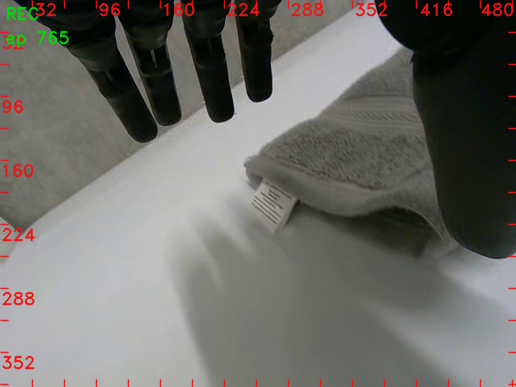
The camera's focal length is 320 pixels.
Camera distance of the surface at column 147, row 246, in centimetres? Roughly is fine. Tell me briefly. 31 centimeters.
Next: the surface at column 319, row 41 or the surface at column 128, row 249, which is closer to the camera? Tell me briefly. The surface at column 128, row 249, by the look of it.
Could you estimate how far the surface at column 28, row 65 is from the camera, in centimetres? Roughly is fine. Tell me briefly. Somewhere near 54 centimeters.
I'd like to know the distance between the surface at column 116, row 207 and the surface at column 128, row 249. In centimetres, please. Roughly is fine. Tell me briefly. I get 14 centimeters.
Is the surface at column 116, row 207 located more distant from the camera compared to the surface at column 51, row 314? yes
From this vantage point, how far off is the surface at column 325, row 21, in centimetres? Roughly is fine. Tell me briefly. 73 centimeters.
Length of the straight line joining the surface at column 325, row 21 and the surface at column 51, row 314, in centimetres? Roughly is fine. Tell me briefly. 76 centimeters or so.
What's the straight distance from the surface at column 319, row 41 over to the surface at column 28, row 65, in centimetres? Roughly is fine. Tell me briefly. That's roughly 54 centimeters.
